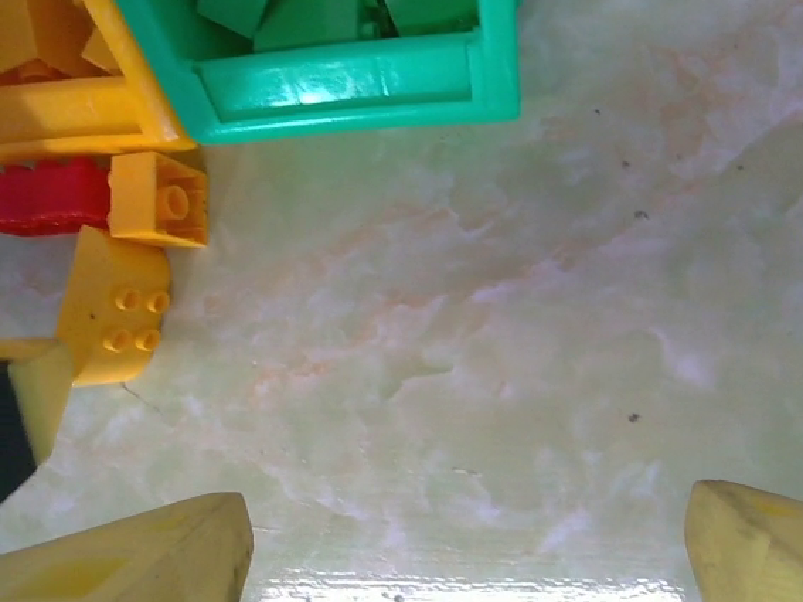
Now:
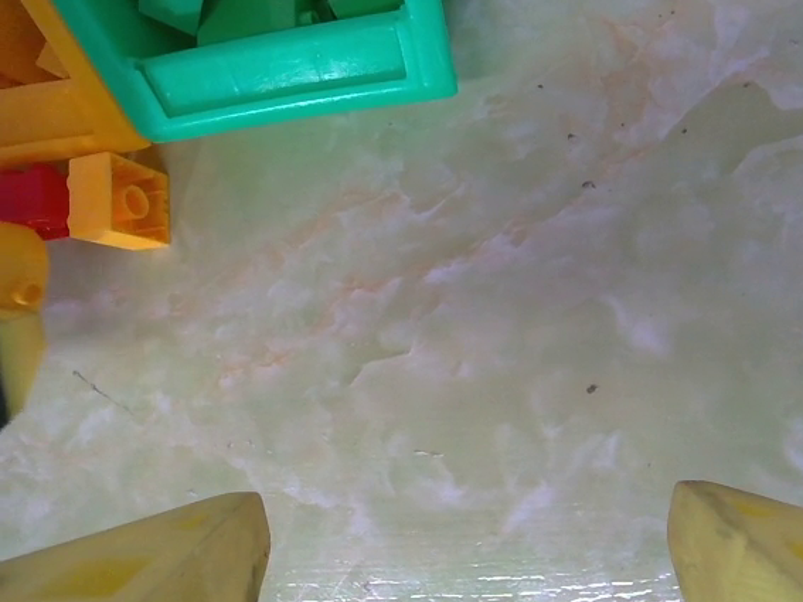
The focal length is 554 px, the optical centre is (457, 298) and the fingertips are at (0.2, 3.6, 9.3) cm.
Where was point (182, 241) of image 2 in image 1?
[219, 243]
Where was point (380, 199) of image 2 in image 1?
[428, 214]
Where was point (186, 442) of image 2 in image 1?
[217, 447]
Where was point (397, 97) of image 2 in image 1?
[460, 117]
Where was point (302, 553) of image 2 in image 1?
[333, 563]
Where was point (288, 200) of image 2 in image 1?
[332, 209]
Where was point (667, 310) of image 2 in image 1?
[714, 345]
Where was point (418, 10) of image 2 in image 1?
[492, 34]
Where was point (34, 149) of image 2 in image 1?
[79, 143]
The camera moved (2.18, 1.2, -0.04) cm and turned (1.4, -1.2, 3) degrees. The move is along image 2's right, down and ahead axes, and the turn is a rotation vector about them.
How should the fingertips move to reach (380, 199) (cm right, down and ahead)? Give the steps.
Same point in image 1: (428, 214)
Lens distortion: small
Corrected for the turn = (428, 214) rotated by (-1.4, 1.2, -3) degrees = (436, 229)
Disparity in x = 436 - 380 = 56 px
Pixels from centre = 436 - 457 = -21 px
Depth = (focal length * move right - pixels from centre * move ahead) / disparity = (554 * 2.18 - (-21) * (-0.04)) / 56 = (1207.72 - 0.84) / 56 = 1206.88 / 56 = 21.6 cm
Right of the camera = (x - centre x) * depth / focal length = (380 - 457) * 21.6 / 554 = -3.0 cm
Down from the camera = (y - centre y) * depth / focal length = (199 - 298) * 21.6 / 554 = -3.9 cm
Offset = (right, down, depth) - fingertips = (-3.0, -3.9, 21.6) - (0.2, 3.6, 9.3) = (-3.2, -7.5, 12.3) cm
Between the fingers? no
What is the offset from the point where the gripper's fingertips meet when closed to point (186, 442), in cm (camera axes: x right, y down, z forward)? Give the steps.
Same point in image 1: (217, 447)
Lens distortion: small
Corrected for the turn = (217, 447) rotated by (-1.4, 1.2, -3) degrees = (237, 472)
Disparity in x = 237 - 186 = 51 px
Pixels from centre = 237 - 457 = -220 px
Depth = (focal length * move right - pixels from centre * move ahead) / disparity = (554 * 2.18 - (-220) * (-0.04)) / 51 = (1207.72 - 8.8) / 51 = 1198.92 / 51 = 23.5 cm
Right of the camera = (x - centre x) * depth / focal length = (186 - 457) * 23.5 / 554 = -11.5 cm
Down from the camera = (y - centre y) * depth / focal length = (442 - 298) * 23.5 / 554 = 6.1 cm
Offset = (right, down, depth) - fingertips = (-11.5, 6.1, 23.5) - (0.2, 3.6, 9.3) = (-11.7, 2.5, 14.2) cm
Between the fingers? no
